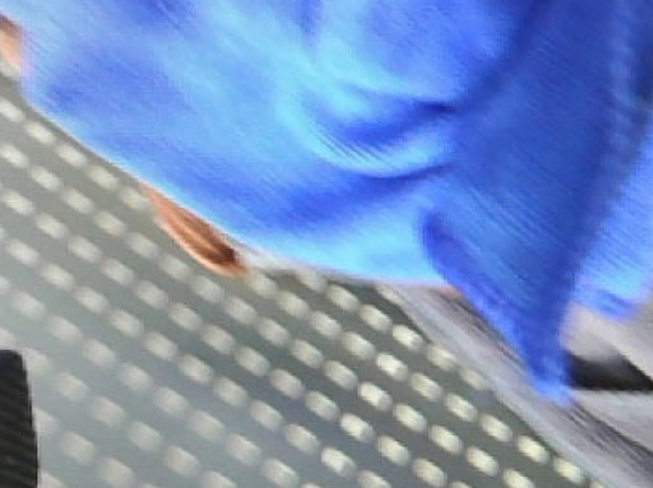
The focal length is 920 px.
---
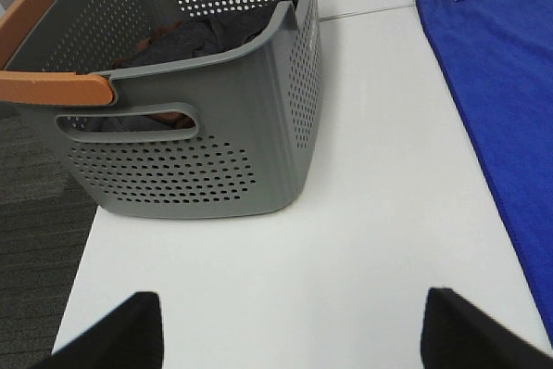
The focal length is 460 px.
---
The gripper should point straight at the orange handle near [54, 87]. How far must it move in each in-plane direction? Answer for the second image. The move is 166 mm left and 32 mm up.
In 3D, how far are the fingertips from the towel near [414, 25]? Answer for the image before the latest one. The fingertips are 78 mm from the towel near [414, 25].
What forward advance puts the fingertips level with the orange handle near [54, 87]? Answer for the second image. I'd say 239 mm.
